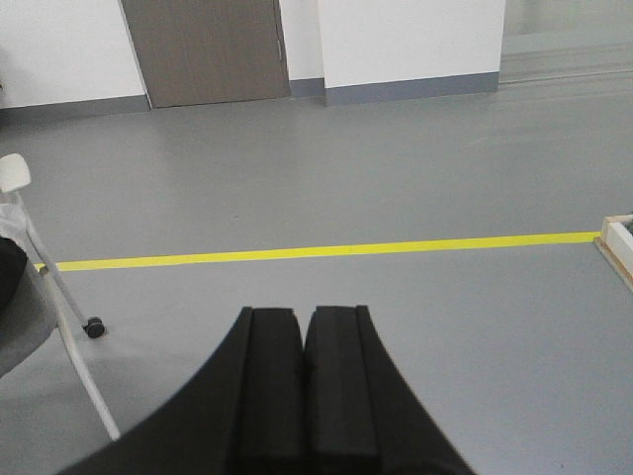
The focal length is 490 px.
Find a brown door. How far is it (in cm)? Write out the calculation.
Position in the image: (208, 49)
Opposite edges: (137, 54), (283, 43)
Apparent span = √((283 − 137)² + (54 − 43)²) = 146 px
Physical span ≈ 91.3 cm
Depth = focal length × physical span / apparent span = 490 × 91.3 / 146 = 306.4 cm
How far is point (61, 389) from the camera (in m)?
1.278
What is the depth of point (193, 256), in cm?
172.5
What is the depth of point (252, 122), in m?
2.809
